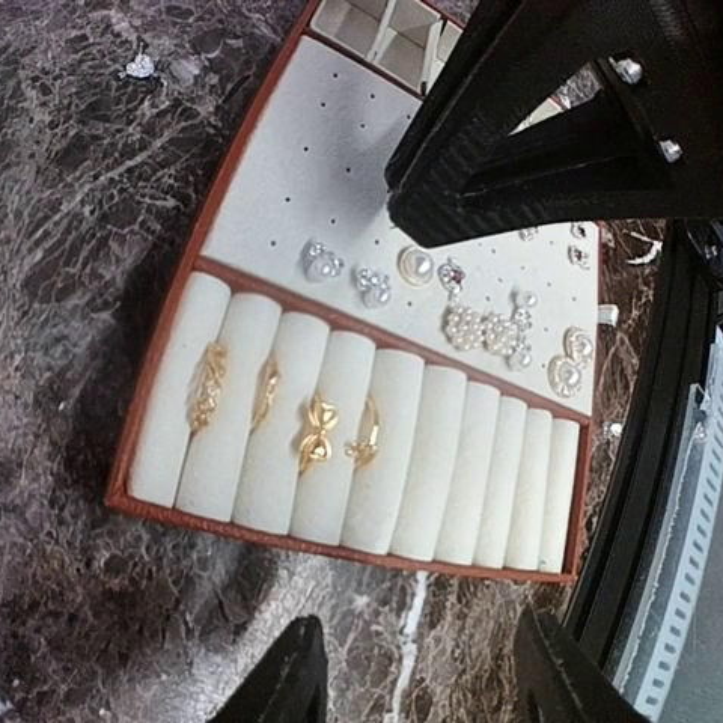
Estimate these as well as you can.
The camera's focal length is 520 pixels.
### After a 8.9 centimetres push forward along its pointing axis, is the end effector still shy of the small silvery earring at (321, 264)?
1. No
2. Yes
1

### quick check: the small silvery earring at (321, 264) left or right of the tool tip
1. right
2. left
2

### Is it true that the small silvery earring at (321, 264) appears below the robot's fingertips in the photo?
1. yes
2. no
2

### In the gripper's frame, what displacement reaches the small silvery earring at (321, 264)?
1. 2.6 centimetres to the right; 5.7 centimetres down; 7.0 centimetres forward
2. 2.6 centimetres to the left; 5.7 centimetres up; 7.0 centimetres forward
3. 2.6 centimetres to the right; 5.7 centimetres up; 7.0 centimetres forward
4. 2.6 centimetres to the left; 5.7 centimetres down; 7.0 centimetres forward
2

